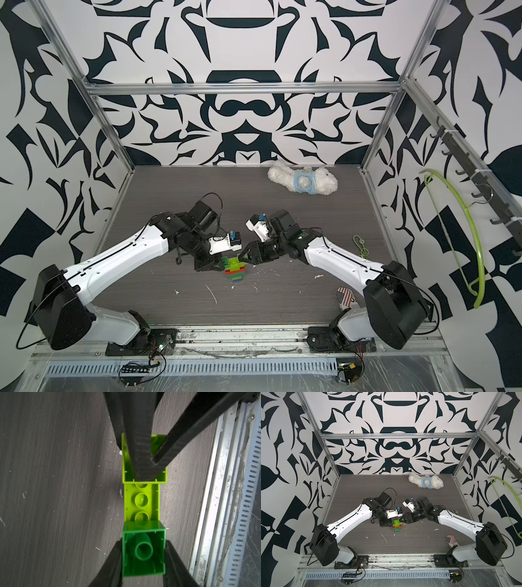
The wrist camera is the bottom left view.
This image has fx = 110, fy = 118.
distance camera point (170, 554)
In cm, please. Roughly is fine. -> 7
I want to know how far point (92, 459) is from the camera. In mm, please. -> 212
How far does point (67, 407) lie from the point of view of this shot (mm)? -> 205
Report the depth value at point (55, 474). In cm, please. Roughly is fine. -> 21
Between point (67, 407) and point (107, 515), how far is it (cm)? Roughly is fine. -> 20
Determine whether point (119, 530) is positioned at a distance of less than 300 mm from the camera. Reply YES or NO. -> YES
